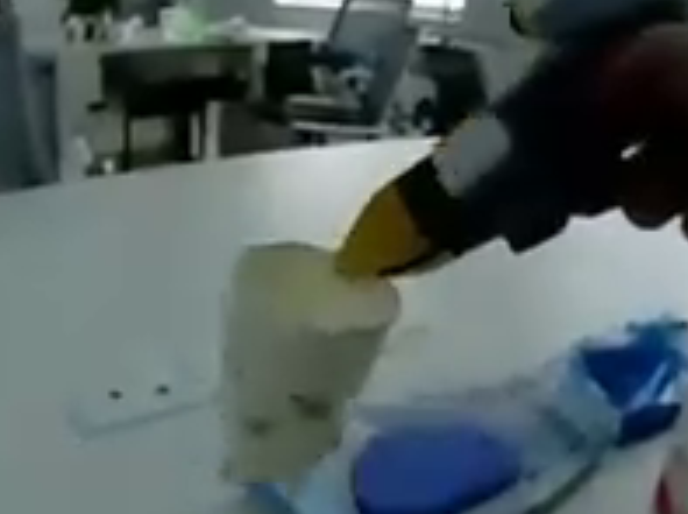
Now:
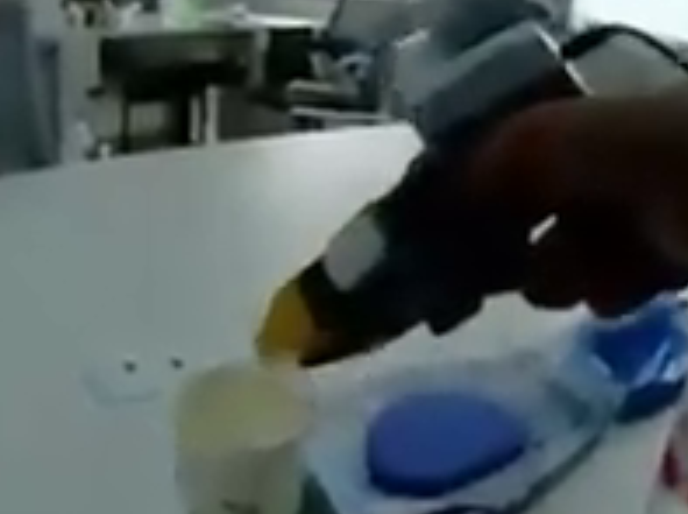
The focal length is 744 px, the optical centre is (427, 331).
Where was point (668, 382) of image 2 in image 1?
[665, 406]
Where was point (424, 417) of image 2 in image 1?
[411, 449]
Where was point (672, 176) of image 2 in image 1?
moved
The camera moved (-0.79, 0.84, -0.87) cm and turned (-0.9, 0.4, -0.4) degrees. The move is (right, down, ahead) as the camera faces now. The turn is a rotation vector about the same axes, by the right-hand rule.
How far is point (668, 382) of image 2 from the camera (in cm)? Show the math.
Same point in image 1: (665, 406)
Lens distortion: too large to triangulate
Depth ≈ 49.9 cm
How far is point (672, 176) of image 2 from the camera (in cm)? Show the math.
Same point in image 1: it moved, so can't triangulate
Depth ≈ 23.5 cm
